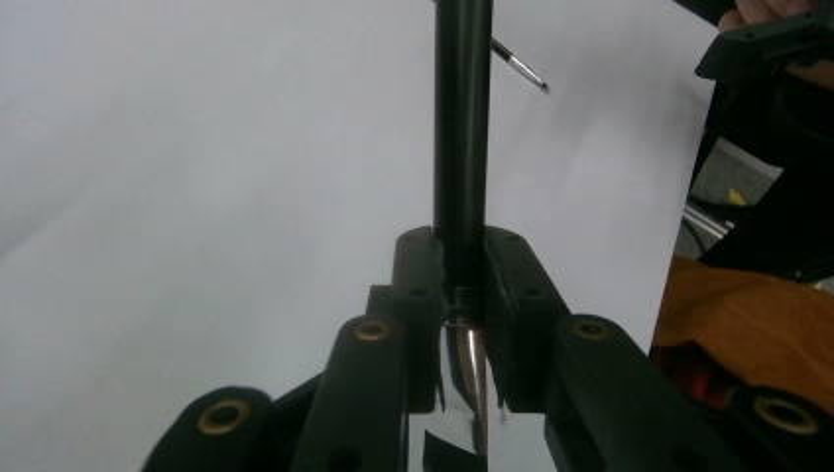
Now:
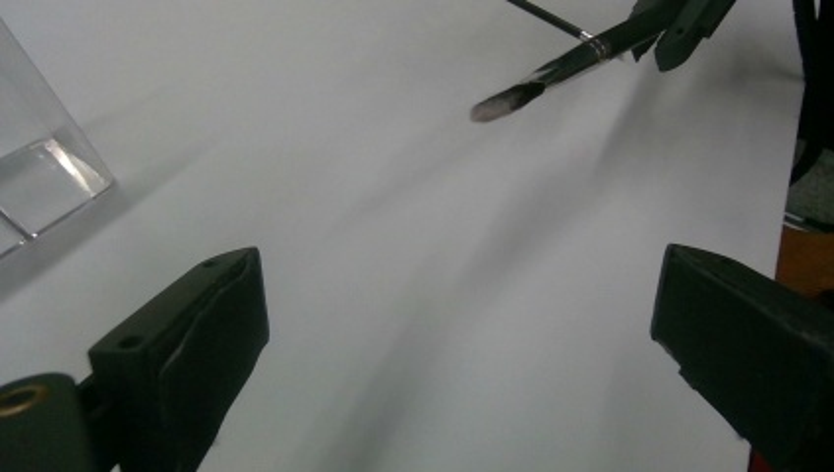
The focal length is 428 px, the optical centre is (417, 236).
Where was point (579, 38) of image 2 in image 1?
[507, 60]
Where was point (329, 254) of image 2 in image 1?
[225, 342]
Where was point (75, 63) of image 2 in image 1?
out of view
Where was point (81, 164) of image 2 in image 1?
out of view
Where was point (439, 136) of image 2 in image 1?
[353, 186]
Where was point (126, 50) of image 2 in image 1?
out of view
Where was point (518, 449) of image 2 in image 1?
out of view
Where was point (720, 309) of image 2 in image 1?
on the gripper
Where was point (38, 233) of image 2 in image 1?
out of view
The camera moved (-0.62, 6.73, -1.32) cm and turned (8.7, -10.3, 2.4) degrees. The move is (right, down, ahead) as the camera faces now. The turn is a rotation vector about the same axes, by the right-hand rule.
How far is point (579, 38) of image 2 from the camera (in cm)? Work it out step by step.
In image 1: (507, 60)
Lens distortion: small
Without the rotation = (507, 60) rotated by (-8.7, 10.3, -2.4) degrees = (578, 120)
Parallax in y = 120 − 38 = 82 px
Pixels from centre = 120 − 236 = -116 px
Depth = (focal length × move down − pixels from centre × move ahead) ÷ parallax = (428 × 6.73 − (-116) × (-1.32)) ÷ 82 = (2880.44 − 153.12) ÷ 82 = 2727.32 ÷ 82 = 33.3 cm
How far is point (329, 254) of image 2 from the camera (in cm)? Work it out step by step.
In image 1: (225, 342)
Lens distortion: small
Without the rotation = (225, 342) rotated by (-8.7, 10.3, -2.4) degrees = (310, 412)
Parallax in y = 412 − 254 = 158 px
Pixels from centre = 412 − 236 = 176 px
Depth = (focal length × move down − pixels from centre × move ahead) ÷ parallax = (428 × 6.73 − 176 × (-1.32)) ÷ 158 = (2880.44 − (-232.32)) ÷ 158 = 3112.76 ÷ 158 = 19.7 cm
